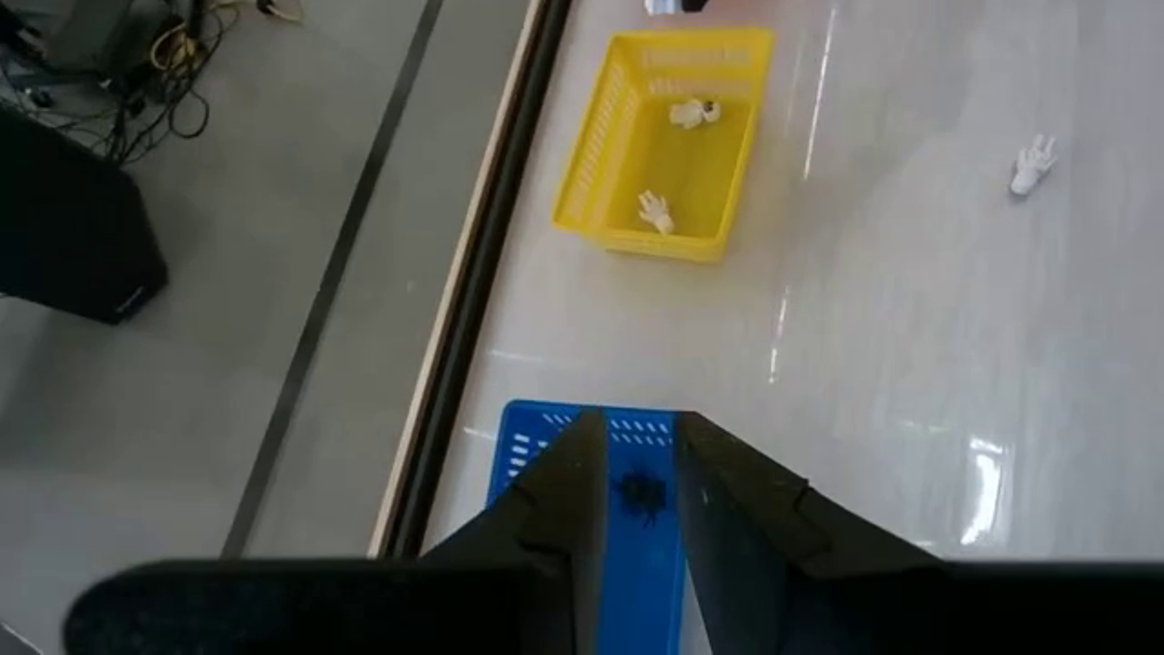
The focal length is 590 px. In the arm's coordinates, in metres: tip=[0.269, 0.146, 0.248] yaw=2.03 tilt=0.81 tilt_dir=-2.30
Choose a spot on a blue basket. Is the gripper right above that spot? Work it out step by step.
Blue basket: pixel (641, 612)
Spot straight below the gripper: (775, 526)
Offset right in the picture ≈ -0.078 m
Offset up in the picture ≈ -0.044 m
Picture right, in the arm's axes = (cos(yaw), sin(yaw)) = (cos(2.03), sin(2.03)) = (-0.443, 0.896)
Picture up, in the arm's axes = (-sin(yaw), cos(yaw)) = (-0.896, -0.443)
Move = offset right × picture right + offset up × picture up = -0.078 × (-0.443, 0.896) + (-0.044) × (-0.896, -0.443) = (0.074, -0.050) m
Target = tip + move = (0.269, 0.146) + (0.074, -0.050) = (0.343, 0.096) m
Distance to move = √(0.074² + (-0.050)²) = 0.089 m
Lined up (within 0.02 m)? 0.089 ≥ 0.02, so no
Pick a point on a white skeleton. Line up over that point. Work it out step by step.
White skeleton: pixel (1037, 161)
Spot straight below the gripper: (775, 526)
Offset right in the picture ≈ 0.167 m
Offset up in the picture ≈ 0.189 m
Picture right, in the arm's axes = (cos(yaw), sin(yaw)) = (cos(2.03), sin(2.03)) = (-0.443, 0.896)
Picture up, in the arm's axes = (-sin(yaw), cos(yaw)) = (-0.896, -0.443)
Move = offset right × picture right + offset up × picture up = 0.167 × (-0.443, 0.896) + 0.189 × (-0.896, -0.443) = (-0.243, 0.066) m
Target = tip + move = (0.269, 0.146) + (-0.243, 0.066) = (0.026, 0.212) m
Distance to move = √((-0.243)² + 0.066²) = 0.252 m
Lined up before moving (within 0.02 m)? 0.252 ≥ 0.02, so no
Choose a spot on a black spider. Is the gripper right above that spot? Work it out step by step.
Black spider: pixel (641, 488)
Spot straight below the gripper: (775, 526)
Offset right in the picture ≈ -0.074 m
Offset up in the picture ≈ 0.024 m
Picture right, in the arm's axes = (cos(yaw), sin(yaw)) = (cos(2.03), sin(2.03)) = (-0.443, 0.896)
Picture up, in the arm's axes = (-sin(yaw), cos(yaw)) = (-0.896, -0.443)
Move = offset right × picture right + offset up × picture up = -0.074 × (-0.443, 0.896) + 0.024 × (-0.896, -0.443) = (0.011, -0.077) m
Target = tip + move = (0.269, 0.146) + (0.011, -0.077) = (0.280, 0.069) m
Distance to move = √(0.011² + (-0.077)²) = 0.078 m
Lined up (within 0.02 m)? 0.078 ≥ 0.02, so no
